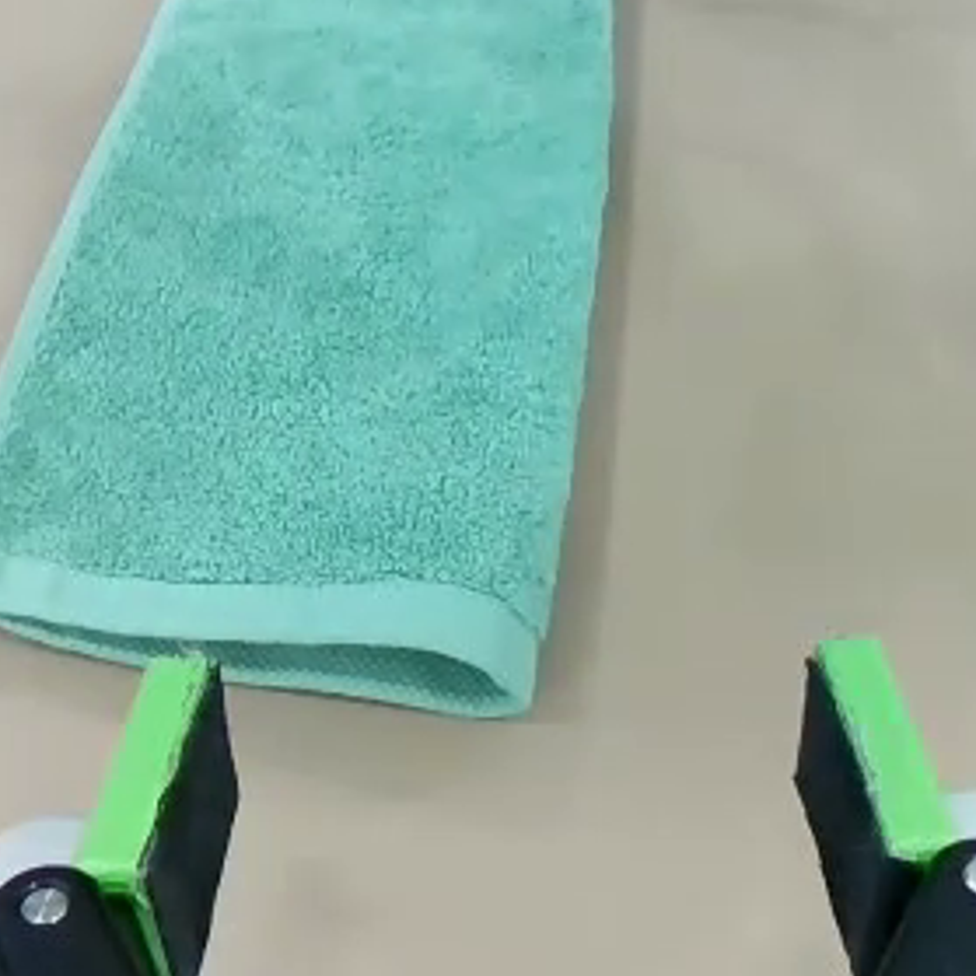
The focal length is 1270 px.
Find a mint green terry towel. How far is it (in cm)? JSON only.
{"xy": [281, 421], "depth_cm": 35.8}
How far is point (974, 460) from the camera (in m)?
0.368
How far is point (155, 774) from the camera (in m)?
0.117
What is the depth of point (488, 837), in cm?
29.0
